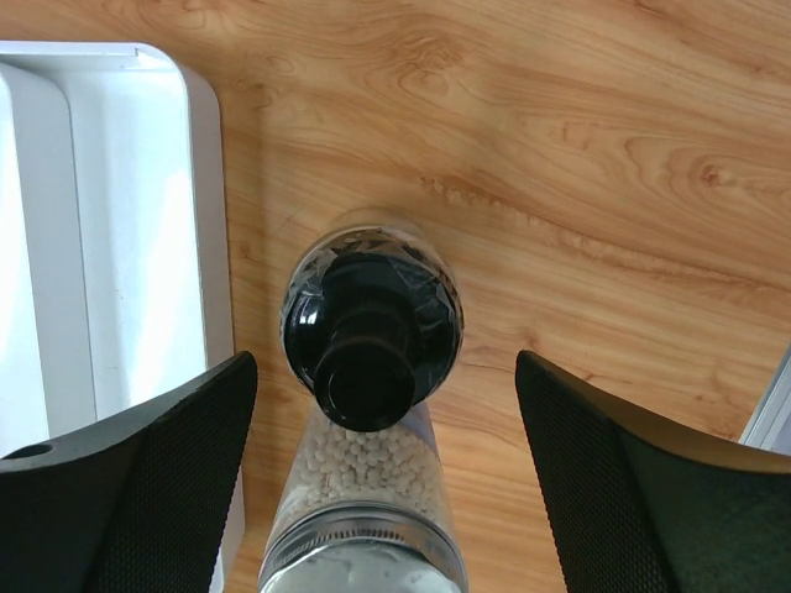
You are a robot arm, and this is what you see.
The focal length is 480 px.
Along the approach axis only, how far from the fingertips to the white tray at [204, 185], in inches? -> About 3.6in.
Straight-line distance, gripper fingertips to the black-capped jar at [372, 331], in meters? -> About 0.034m straight-line.
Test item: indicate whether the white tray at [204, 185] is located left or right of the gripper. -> Left, no doubt.
